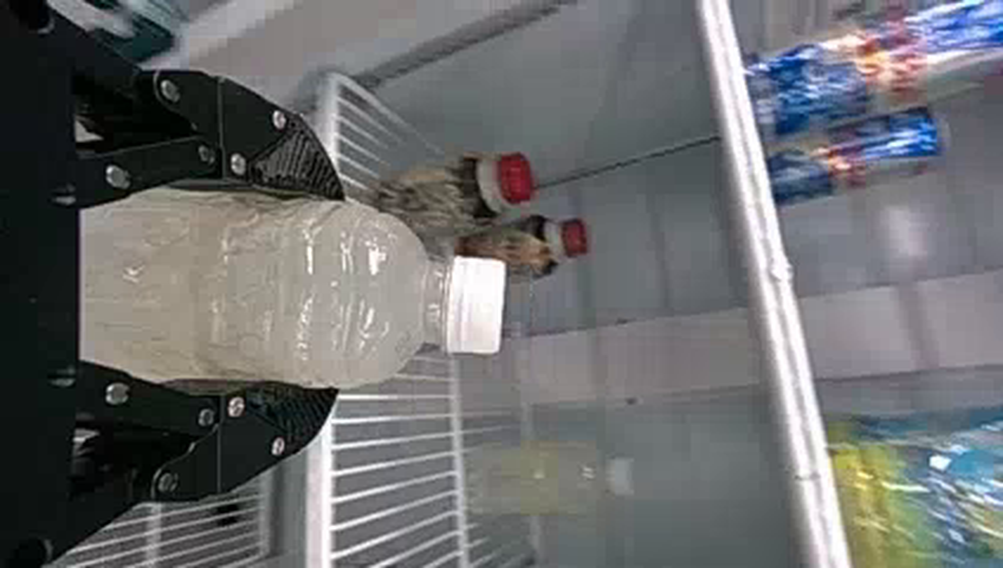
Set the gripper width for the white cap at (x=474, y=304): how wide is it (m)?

0.017 m.

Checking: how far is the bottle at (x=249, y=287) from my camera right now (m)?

0.142 m.

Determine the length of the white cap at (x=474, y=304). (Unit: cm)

2.9 cm.

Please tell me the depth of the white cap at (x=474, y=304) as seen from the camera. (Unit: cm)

15.9 cm.

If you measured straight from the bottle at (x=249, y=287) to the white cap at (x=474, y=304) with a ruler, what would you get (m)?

0.064 m.

